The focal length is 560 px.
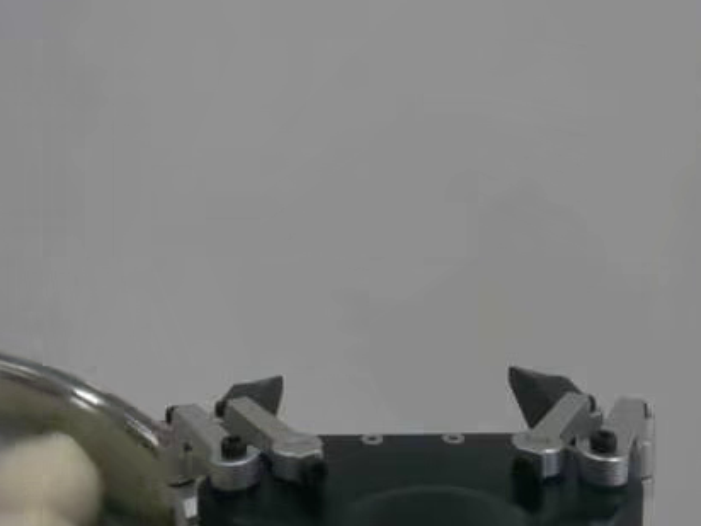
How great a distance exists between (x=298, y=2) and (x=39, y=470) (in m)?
0.580

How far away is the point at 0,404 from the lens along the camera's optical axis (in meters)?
0.431

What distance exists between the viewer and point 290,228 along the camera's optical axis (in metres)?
0.661

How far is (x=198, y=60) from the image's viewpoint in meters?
0.754

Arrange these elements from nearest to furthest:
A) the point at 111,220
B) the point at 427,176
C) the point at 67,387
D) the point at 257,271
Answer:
the point at 67,387 → the point at 427,176 → the point at 257,271 → the point at 111,220

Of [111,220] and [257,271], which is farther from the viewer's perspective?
[111,220]

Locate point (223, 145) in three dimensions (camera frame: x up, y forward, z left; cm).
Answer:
(14.9, 71.5, 16.0)

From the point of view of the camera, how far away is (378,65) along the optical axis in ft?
2.088

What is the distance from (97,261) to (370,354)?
40.2 cm

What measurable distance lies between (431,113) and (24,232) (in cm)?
60.3

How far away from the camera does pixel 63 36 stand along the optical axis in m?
0.857

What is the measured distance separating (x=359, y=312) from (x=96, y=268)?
378 millimetres

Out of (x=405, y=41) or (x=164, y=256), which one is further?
(x=164, y=256)

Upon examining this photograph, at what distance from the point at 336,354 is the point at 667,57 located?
17.45 inches

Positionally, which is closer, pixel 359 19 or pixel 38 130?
pixel 359 19

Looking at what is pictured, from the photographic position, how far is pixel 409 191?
0.592m

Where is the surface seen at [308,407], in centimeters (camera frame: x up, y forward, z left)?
(-15.7, 61.4, 4.5)

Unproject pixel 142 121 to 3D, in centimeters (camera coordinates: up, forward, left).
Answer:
(19.3, 77.1, 28.4)

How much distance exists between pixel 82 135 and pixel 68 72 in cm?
11.2

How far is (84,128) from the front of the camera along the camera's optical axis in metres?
0.808

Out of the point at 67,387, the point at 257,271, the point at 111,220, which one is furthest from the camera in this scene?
the point at 111,220

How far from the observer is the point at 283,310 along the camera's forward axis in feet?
2.119

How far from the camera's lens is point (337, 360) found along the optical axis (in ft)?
2.011
